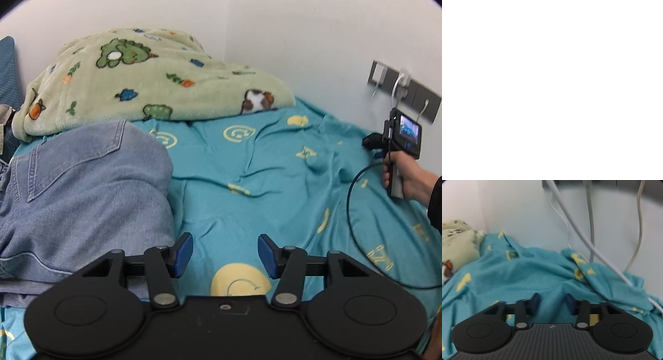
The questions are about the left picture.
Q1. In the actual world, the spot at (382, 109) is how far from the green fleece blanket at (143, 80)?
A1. ~684 millimeters

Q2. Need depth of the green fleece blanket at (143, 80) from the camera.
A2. ~454 millimeters

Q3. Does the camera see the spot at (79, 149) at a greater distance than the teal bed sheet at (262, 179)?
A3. no

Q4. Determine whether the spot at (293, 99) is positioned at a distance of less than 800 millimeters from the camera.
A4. yes

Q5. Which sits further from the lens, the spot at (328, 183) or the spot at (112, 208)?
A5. the spot at (328, 183)

